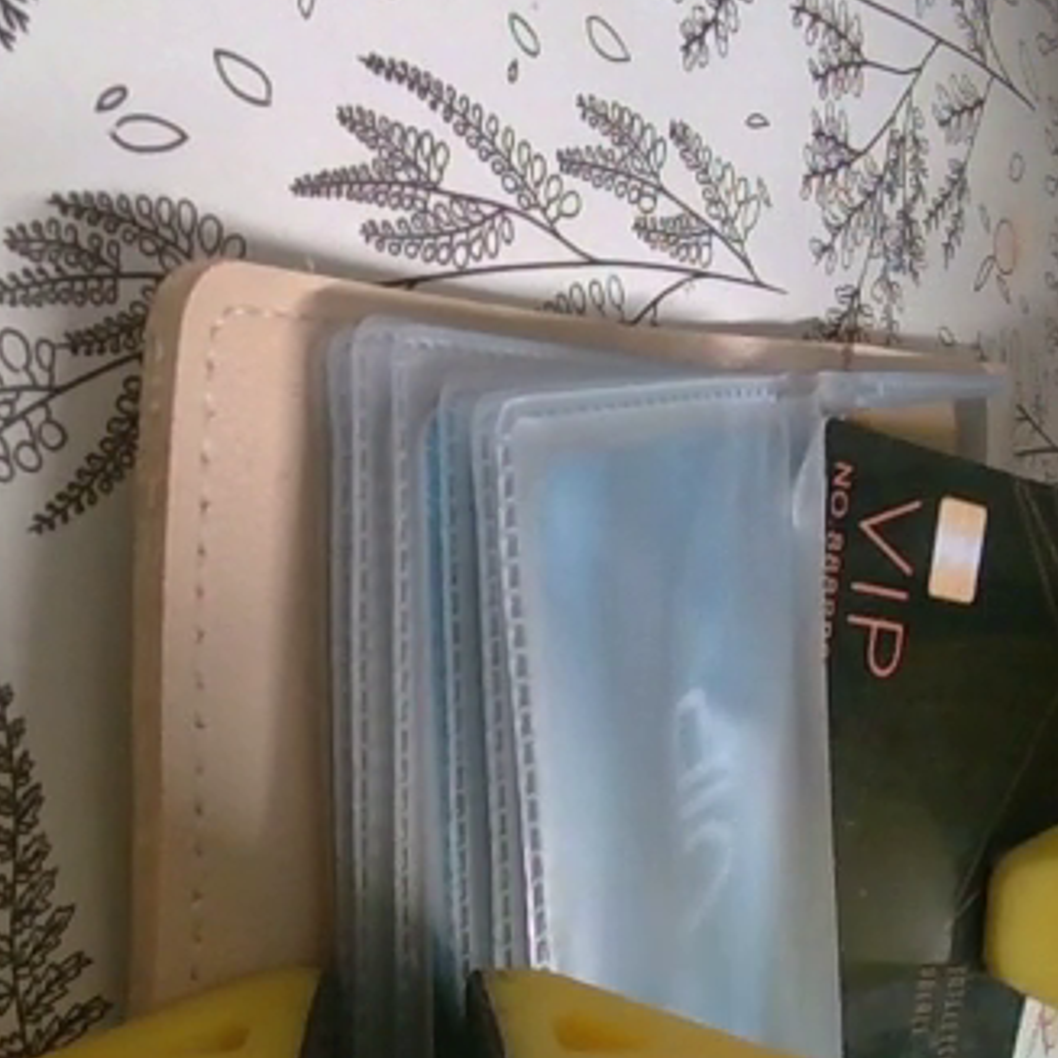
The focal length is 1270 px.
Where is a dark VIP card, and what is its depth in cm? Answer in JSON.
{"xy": [959, 561], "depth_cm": 14.1}
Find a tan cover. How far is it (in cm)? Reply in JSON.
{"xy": [231, 532], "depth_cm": 8.9}
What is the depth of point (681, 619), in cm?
10.7
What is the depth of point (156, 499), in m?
0.088
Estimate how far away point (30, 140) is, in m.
0.082
